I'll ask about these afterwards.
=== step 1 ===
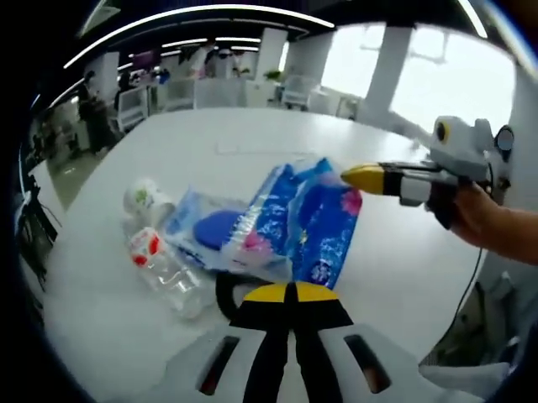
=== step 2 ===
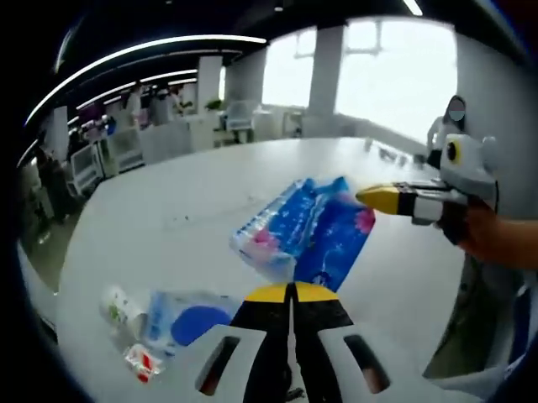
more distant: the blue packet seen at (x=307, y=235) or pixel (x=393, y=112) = pixel (x=393, y=112)
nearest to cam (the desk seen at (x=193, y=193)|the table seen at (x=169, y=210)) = table
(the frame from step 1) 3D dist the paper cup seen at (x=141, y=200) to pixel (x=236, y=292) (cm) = 19.5
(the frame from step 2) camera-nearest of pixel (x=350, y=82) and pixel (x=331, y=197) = pixel (x=331, y=197)
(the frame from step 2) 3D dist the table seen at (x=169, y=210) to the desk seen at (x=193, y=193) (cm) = 10.7
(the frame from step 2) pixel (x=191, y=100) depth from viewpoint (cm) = 419.1
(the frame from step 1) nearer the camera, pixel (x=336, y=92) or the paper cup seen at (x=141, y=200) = paper cup seen at (x=141, y=200)
